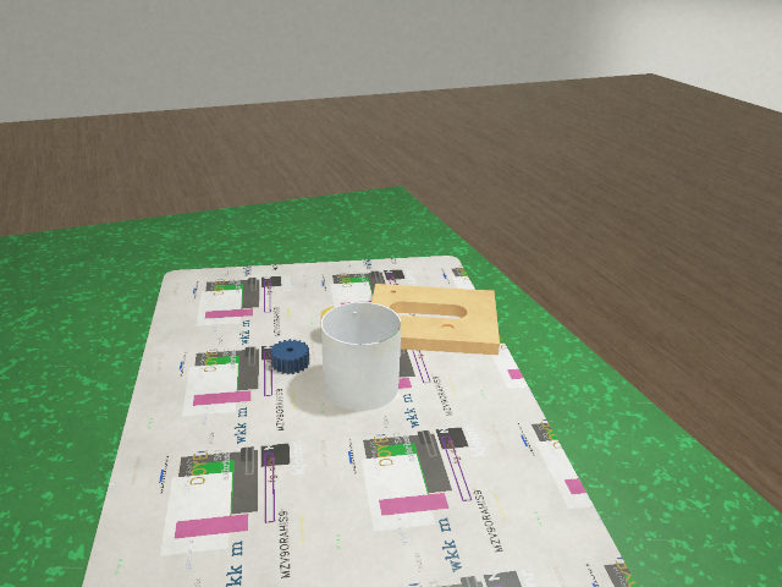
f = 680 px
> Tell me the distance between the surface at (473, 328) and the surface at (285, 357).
~207 mm.
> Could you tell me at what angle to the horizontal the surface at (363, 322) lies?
~90°.
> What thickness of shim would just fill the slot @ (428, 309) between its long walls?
~31 mm.
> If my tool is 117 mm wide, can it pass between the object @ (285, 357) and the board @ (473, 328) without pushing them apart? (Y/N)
N.
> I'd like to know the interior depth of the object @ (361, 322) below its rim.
~73 mm.
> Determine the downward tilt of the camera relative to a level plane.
~30°.
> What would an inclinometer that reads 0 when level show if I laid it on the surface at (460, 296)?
~0°.
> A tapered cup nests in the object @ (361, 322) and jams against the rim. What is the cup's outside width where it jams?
~73 mm.
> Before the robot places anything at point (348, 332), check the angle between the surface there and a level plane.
~90°.
